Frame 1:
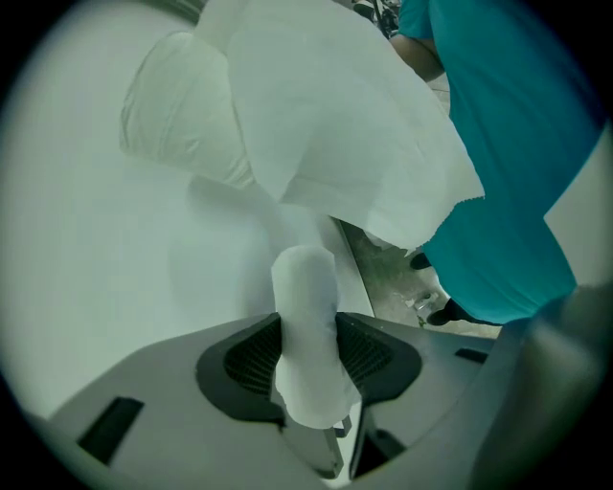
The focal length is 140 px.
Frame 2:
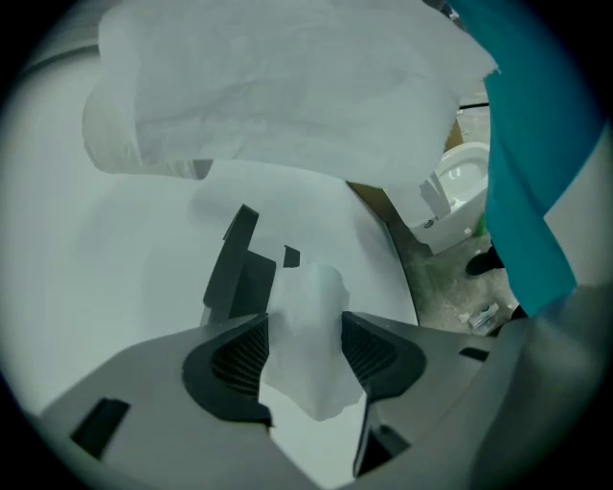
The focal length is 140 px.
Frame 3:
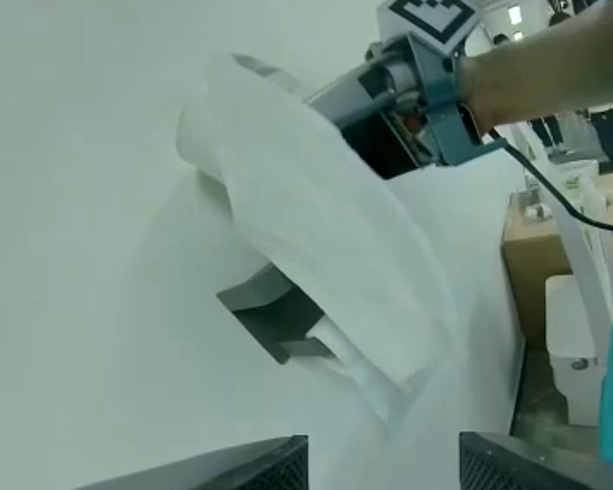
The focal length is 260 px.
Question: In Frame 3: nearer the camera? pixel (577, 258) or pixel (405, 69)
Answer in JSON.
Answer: {"result": "pixel (405, 69)"}

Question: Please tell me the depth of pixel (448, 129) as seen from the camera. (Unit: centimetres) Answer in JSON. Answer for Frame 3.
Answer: {"result_cm": 19.2}

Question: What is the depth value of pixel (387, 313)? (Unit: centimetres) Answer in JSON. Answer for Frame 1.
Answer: {"result_cm": 105.0}

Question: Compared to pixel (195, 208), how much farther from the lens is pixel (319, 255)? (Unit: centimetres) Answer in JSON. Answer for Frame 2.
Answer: {"result_cm": 15.1}

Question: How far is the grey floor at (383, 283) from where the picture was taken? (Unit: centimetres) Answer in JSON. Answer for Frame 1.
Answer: {"result_cm": 110.1}

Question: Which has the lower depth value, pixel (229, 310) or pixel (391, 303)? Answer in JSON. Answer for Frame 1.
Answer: {"result": "pixel (229, 310)"}

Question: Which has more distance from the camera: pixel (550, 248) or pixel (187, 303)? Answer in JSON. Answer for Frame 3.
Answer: {"result": "pixel (550, 248)"}

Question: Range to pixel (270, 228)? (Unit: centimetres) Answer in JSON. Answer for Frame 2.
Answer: {"result_cm": 28.5}

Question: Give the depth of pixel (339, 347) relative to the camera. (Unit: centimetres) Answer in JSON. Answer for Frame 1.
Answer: {"result_cm": 8.6}

